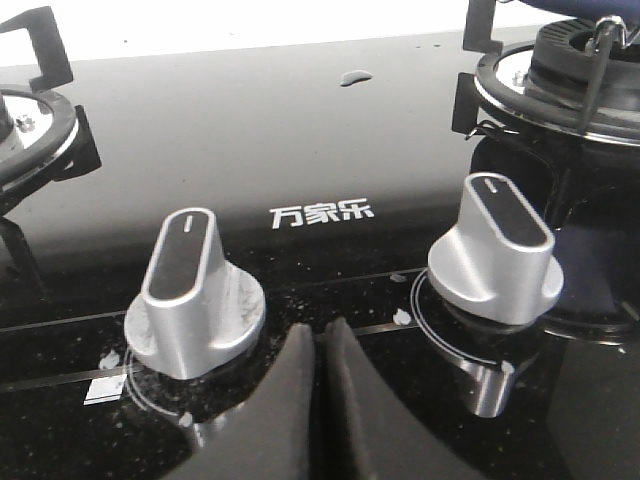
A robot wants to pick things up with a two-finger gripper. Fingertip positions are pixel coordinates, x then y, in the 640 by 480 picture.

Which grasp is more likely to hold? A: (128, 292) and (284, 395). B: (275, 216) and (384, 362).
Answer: A

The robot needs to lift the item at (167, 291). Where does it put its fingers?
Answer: [[118, 293], [314, 362]]

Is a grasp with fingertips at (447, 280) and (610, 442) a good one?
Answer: No

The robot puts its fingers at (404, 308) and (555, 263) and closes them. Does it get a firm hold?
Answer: Yes

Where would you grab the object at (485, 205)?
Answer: [[396, 268], [596, 307]]

